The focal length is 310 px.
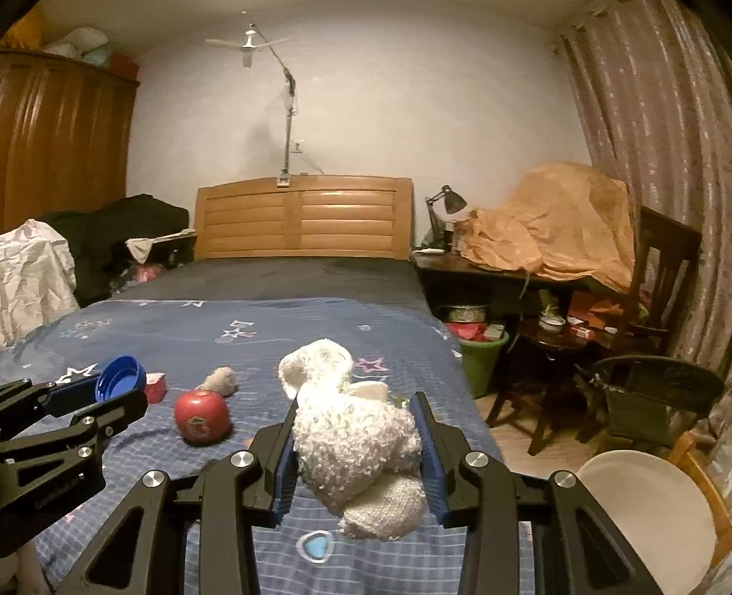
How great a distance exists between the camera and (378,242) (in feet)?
6.12

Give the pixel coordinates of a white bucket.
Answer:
(644,519)

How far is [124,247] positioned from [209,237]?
2.043 ft

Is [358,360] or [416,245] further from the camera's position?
[416,245]

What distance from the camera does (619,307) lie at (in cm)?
95.9

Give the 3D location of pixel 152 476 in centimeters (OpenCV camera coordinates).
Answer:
(-5.8, 4.7, 5.7)

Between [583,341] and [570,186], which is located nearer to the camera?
[583,341]

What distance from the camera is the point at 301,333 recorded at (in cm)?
72.6

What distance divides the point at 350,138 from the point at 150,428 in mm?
1902

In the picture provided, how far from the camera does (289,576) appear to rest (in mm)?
166

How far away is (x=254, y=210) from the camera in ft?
6.16

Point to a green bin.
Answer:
[480,355]

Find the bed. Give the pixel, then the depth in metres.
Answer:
(240, 332), 0.735 metres

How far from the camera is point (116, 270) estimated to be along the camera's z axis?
1439 millimetres

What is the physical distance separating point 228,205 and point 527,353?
1.97 m

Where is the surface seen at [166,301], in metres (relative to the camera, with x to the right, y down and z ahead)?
(-0.789, -0.001, 1.031)

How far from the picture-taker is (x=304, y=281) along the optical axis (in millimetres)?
1321

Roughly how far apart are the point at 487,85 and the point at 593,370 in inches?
74.27

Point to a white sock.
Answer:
(355, 432)

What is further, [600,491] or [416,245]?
[416,245]

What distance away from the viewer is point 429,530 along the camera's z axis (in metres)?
0.22
